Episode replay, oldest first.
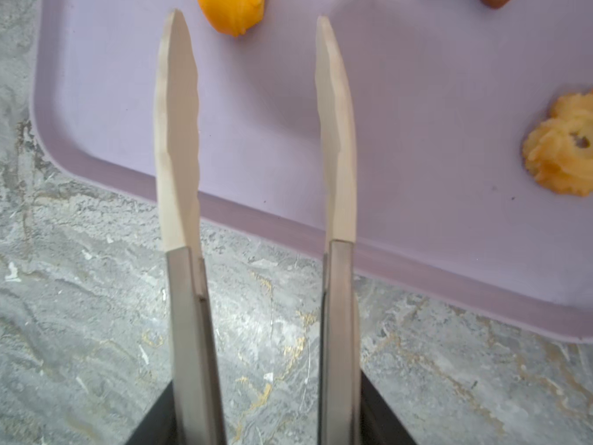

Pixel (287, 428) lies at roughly 17.5 centimetres from the camera.
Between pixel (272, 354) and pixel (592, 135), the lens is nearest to pixel (592, 135).
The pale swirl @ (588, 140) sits 13.1 centimetres from the camera.
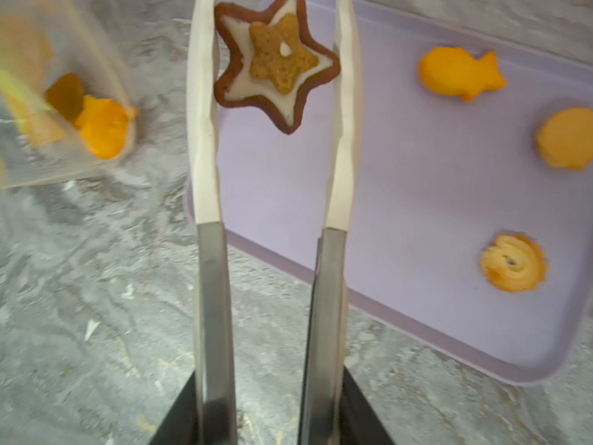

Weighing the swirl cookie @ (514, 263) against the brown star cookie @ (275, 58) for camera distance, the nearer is the brown star cookie.
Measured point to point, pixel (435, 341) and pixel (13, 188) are 42.0 centimetres apart.
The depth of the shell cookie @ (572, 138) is 22.6 centimetres.
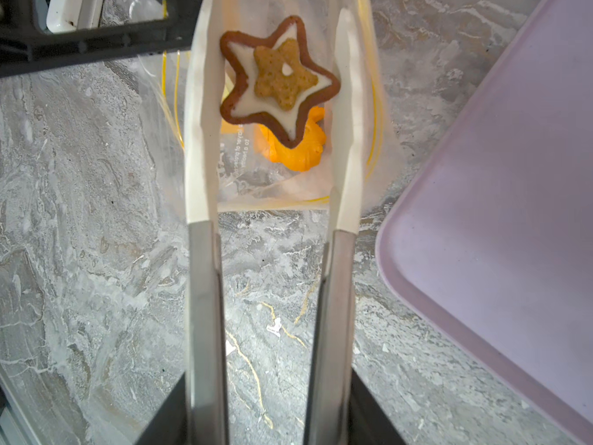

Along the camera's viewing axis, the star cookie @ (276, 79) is 11.1 centimetres out.
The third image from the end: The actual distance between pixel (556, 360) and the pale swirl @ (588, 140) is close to 9.6 centimetres.
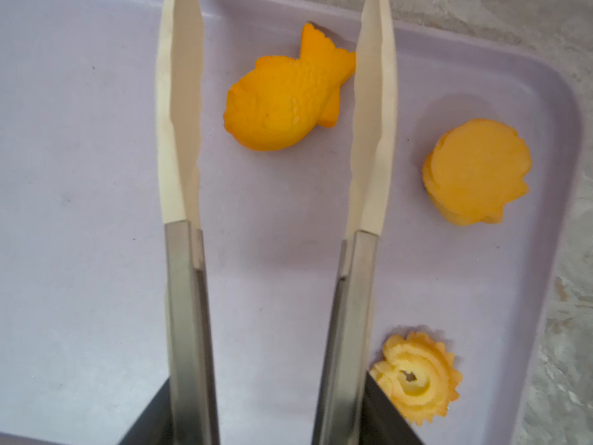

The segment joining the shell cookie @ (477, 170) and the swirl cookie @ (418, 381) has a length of 9.5 centimetres.
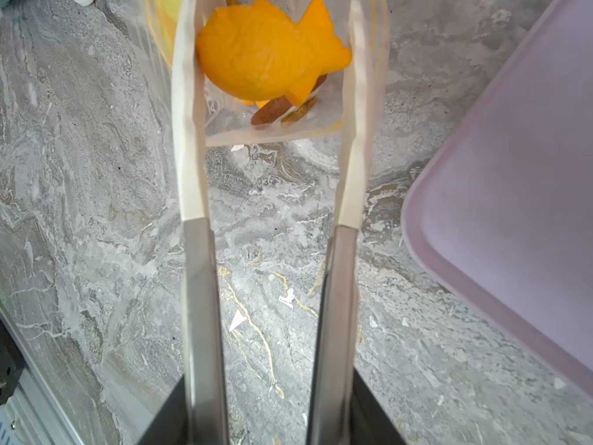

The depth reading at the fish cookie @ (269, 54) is 9.9 centimetres.
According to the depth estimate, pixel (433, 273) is 18.1 centimetres from the camera.
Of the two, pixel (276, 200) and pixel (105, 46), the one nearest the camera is pixel (276, 200).
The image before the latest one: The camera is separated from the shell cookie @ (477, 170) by 13.0 centimetres.
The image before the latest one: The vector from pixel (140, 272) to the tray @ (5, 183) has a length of 7.4 centimetres.
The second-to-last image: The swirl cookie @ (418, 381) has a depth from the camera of 14.7 centimetres.
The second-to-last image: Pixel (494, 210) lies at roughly 13.3 centimetres from the camera.
